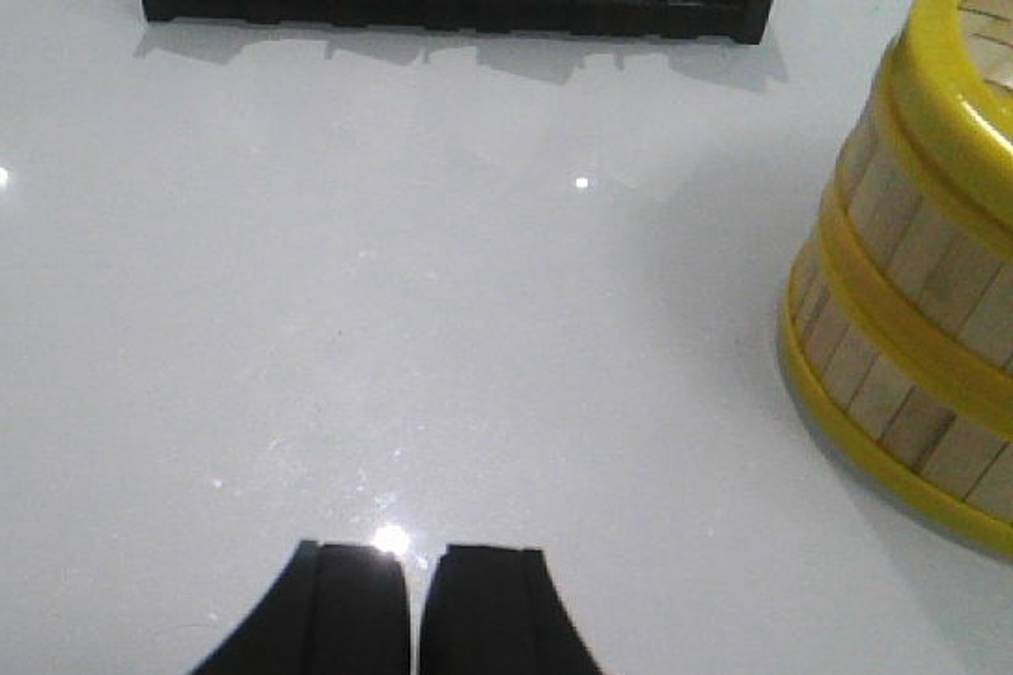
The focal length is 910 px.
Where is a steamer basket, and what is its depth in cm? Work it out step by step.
Location: (898, 306)
Endpoints: (897, 38), (897, 493)
Apparent span = 493 − 38 = 455 px
Actual span ≈ 16.9 cm
Distance = focal length × actual span ÷ apparent span = 910 × 16.9 ÷ 455 = 33.8 cm
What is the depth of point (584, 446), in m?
0.383
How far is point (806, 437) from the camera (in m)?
0.387
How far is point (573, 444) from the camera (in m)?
0.383
